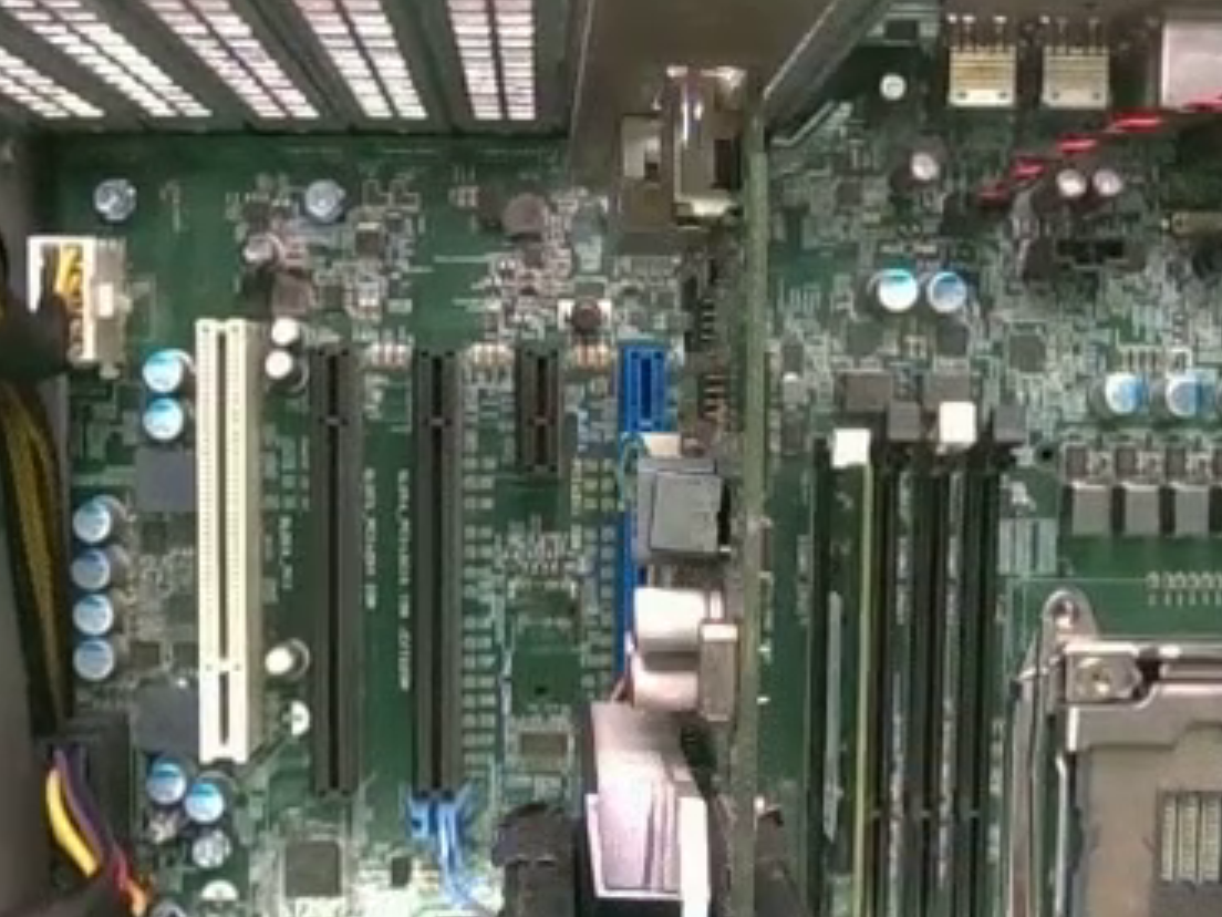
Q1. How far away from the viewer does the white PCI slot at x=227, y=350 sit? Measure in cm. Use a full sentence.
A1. The white PCI slot at x=227, y=350 lies at roughly 25.0 cm from the camera.

